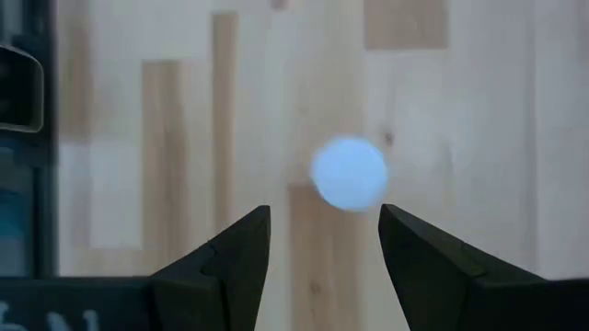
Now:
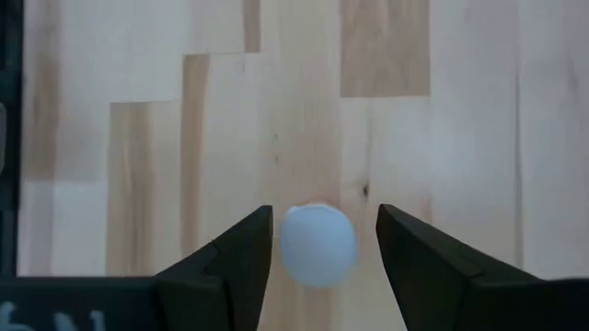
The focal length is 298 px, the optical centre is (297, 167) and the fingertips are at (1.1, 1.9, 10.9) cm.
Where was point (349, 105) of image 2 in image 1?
[371, 58]
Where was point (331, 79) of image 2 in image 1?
[354, 34]
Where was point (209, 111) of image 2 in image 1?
[238, 68]
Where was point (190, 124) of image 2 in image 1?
[220, 80]
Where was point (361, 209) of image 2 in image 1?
[384, 155]
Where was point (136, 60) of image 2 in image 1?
[165, 17]
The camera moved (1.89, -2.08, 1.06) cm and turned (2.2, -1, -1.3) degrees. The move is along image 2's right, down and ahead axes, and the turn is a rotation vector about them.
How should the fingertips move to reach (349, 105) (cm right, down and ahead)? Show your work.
Same point in image 1: (371, 58)
Lens distortion: small
Corrected for the turn = (371, 58) rotated by (-2.2, 1, 1.3) degrees = (378, 72)
Parallax in y = 72 - 105 = -33 px
Pixels from centre = 72 - 167 = -95 px
Depth = (focal length × move down - pixels from centre × move ahead) / parallax = (298 × (-2.08) - (-95) × 1.06) / (-33) = (-619.84 - (-100.7)) / (-33) = -519.14 / (-33) = 15.7 cm
Right of the camera = (x - centre x) × depth / focal length = (349 - 297) × 15.7 / 298 = 2.7 cm
Down from the camera = (y - centre y) × depth / focal length = (105 - 167) × 15.7 / 298 = -3.3 cm
Offset = (right, down, depth) - fingertips = (2.7, -3.3, 15.7) - (1.1, 1.9, 10.9) = (1.6, -5.2, 4.8) cm
Between the fingers? no
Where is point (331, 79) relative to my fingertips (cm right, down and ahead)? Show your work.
Same point in image 1: (354, 34)
Lens distortion: small
Corrected for the turn = (354, 34) rotated by (-2.2, 1, 1.3) degrees = (361, 48)
Parallax in y = 48 - 79 = -31 px
Pixels from centre = 48 - 167 = -119 px
Depth = (focal length × move down - pixels from centre × move ahead) / parallax = (298 × (-2.08) - (-119) × 1.06) / (-31) = (-619.84 - (-126.14)) / (-31) = -493.7 / (-31) = 15.9 cm
Right of the camera = (x - centre x) × depth / focal length = (331 - 297) × 15.9 / 298 = 1.8 cm
Down from the camera = (y - centre y) × depth / focal length = (79 - 167) × 15.9 / 298 = -4.7 cm
Offset = (right, down, depth) - fingertips = (1.8, -4.7, 15.9) - (1.1, 1.9, 10.9) = (0.7, -6.6, 5.0) cm
Between the fingers? no
